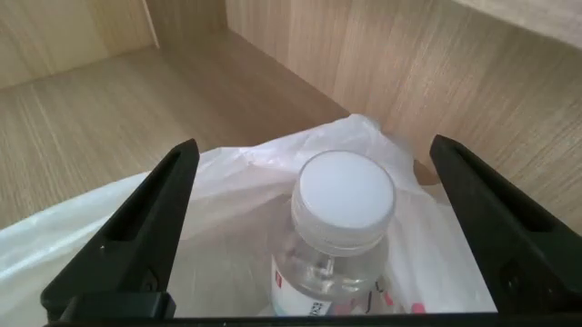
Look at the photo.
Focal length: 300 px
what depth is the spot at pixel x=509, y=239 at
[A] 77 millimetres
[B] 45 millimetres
A
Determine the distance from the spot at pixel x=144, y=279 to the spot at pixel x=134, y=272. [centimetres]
0.5 centimetres
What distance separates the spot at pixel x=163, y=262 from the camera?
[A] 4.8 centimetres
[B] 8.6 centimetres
B
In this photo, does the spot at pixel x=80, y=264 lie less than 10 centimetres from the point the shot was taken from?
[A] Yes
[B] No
A
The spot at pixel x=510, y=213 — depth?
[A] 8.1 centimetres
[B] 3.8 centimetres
A
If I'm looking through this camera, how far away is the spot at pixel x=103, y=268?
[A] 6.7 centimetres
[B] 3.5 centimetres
A
